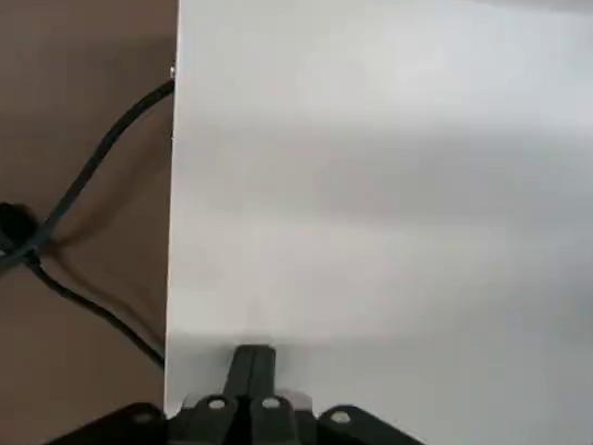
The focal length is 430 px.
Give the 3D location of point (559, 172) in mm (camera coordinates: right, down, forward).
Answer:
(91, -17, 151)

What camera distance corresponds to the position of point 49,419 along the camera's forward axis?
15.07 inches

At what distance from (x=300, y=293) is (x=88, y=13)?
0.28 meters

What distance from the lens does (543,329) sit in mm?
168

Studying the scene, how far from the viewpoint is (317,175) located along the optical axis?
13.9cm

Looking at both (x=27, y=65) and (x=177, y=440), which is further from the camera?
(x=27, y=65)

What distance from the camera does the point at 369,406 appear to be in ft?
0.54

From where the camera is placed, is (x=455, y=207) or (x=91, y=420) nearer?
(x=455, y=207)

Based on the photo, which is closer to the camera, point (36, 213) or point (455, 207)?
point (455, 207)

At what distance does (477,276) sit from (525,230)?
0.02m

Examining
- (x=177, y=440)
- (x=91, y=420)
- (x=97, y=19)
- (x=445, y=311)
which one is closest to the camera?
(x=177, y=440)

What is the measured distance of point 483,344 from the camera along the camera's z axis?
0.17m

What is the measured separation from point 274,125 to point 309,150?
1.4 cm

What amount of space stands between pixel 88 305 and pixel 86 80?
0.575 ft

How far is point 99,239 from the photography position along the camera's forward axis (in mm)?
346

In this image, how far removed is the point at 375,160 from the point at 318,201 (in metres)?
0.02

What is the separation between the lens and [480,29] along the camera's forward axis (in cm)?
13.5

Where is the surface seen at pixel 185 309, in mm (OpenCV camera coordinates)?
(-39, 30, 146)

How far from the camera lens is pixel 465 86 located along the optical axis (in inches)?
5.47

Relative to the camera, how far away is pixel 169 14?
30.8cm

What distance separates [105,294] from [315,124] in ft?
0.97

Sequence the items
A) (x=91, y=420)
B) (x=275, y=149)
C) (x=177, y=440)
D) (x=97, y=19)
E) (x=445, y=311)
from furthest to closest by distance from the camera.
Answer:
1. (x=91, y=420)
2. (x=97, y=19)
3. (x=445, y=311)
4. (x=275, y=149)
5. (x=177, y=440)

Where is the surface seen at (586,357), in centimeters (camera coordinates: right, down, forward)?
(11.8, 5.5, 17.5)
